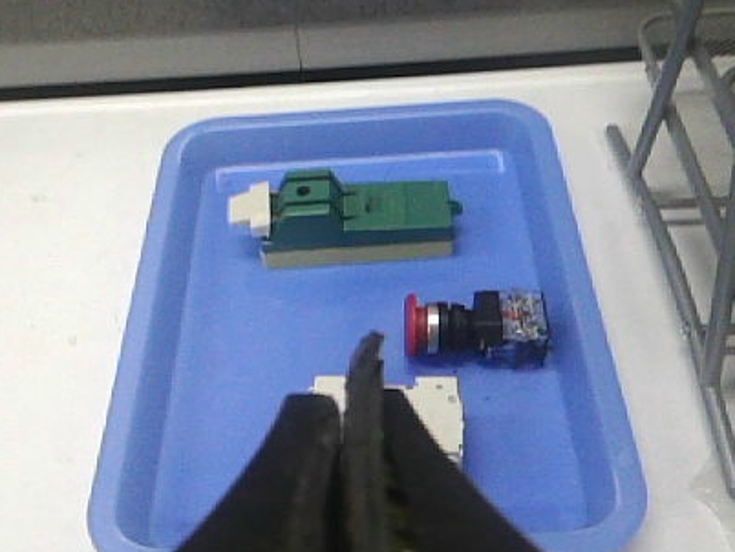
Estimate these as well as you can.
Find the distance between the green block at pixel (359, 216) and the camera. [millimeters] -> 541 millimeters
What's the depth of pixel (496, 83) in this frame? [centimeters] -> 67.0 centimeters
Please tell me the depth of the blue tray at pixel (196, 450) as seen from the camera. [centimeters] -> 47.7 centimeters
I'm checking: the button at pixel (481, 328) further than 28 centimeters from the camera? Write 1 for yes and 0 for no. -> 1
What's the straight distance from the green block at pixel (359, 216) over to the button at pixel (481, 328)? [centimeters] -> 10.8 centimeters
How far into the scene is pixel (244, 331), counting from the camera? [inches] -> 20.7 inches
